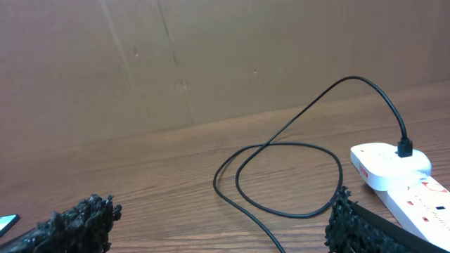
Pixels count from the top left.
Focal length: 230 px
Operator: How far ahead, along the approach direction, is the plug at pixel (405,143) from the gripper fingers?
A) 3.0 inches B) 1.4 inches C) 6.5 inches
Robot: C
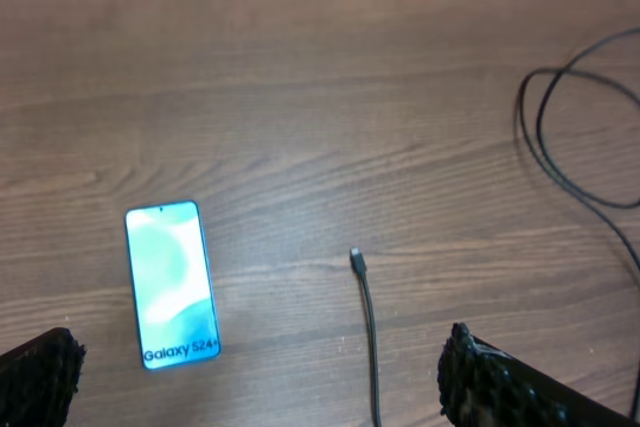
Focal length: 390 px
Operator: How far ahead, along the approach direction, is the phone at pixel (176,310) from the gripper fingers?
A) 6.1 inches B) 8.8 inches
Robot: B
